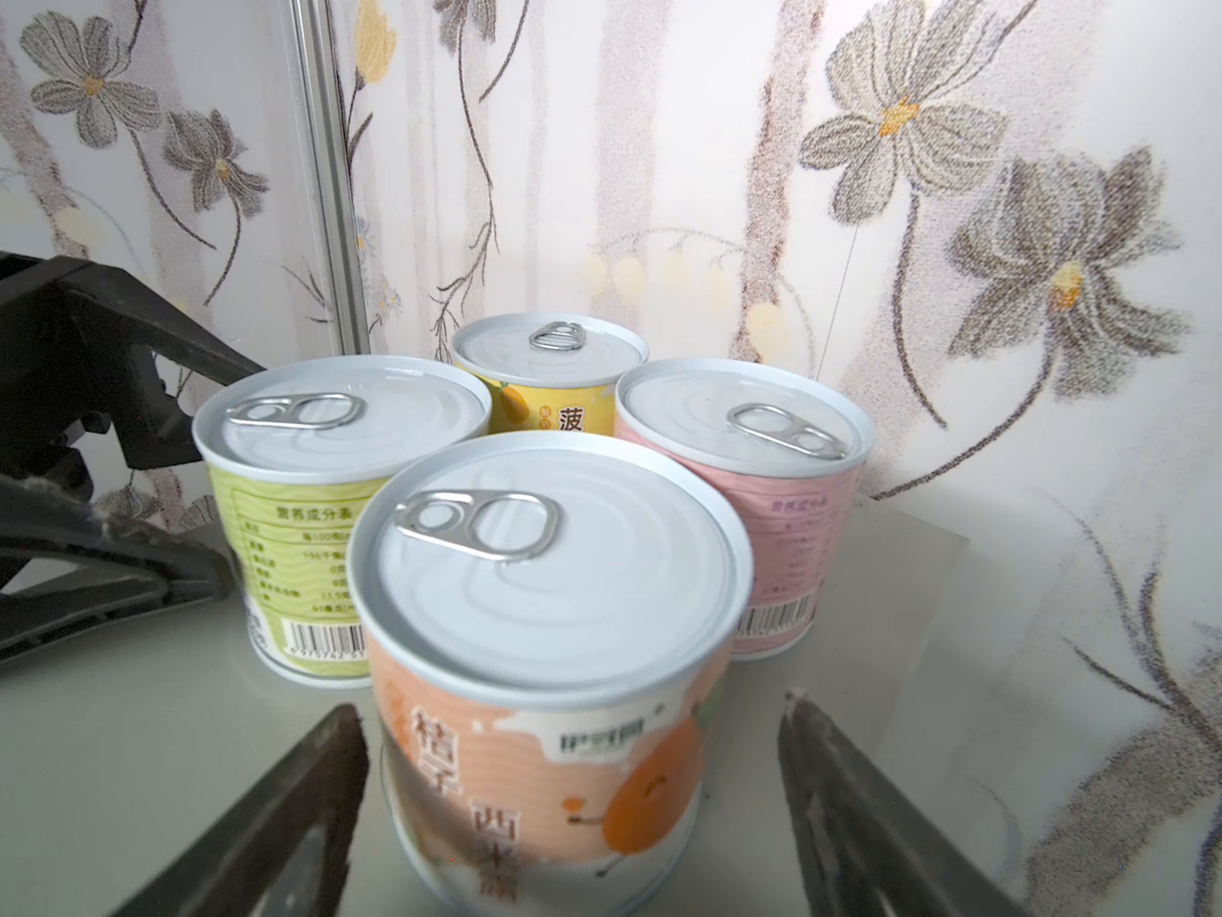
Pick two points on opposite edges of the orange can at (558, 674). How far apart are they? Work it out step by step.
Real size ≈ 5.7 cm
Endpoints: (371, 674), (723, 674)
Apparent size = 723 - 371 = 352 px
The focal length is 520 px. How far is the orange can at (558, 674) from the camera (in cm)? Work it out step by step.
Depth = focal length × real size / apparent size = 520 × 5.7 / 352 = 8.4 cm
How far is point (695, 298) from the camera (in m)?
0.38
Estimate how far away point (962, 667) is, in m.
0.31
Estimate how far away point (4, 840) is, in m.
0.11
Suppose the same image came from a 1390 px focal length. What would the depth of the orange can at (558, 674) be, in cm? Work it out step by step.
Depth = focal length × real size / apparent size = 1390 × 5.7 / 352 = 22.5 cm
